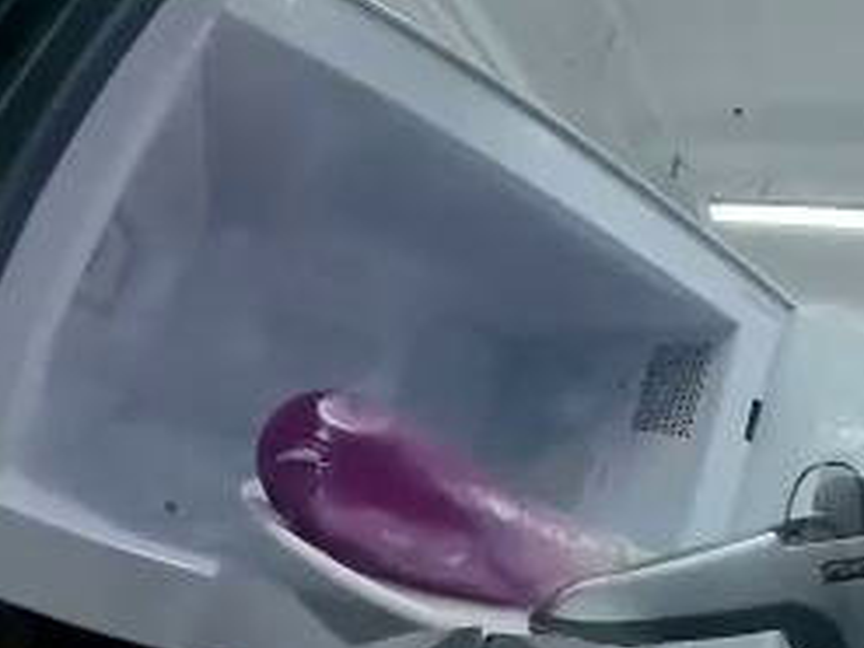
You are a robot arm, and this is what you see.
[request] 80 millimeters wide hole, the eggplant located at x=404, y=502 pass or not
Answer in JSON.
[reply] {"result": true}
[request] what is distance of the plate located at x=299, y=544 to the camera
Report lengths in mm. Answer in JSON.
[reply] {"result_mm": 132}
